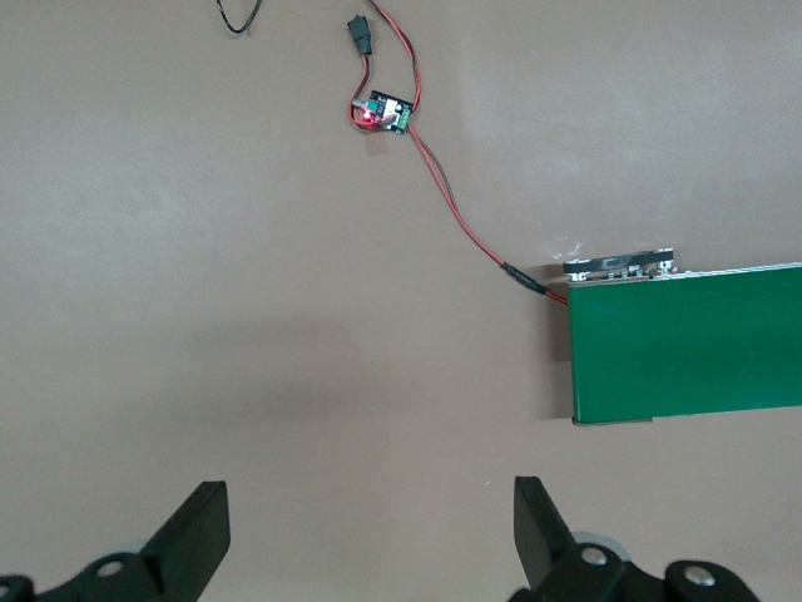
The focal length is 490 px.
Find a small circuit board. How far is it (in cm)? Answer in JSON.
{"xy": [391, 109], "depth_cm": 53.2}
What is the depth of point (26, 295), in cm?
60.7
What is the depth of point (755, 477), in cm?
59.2
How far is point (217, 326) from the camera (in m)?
0.599
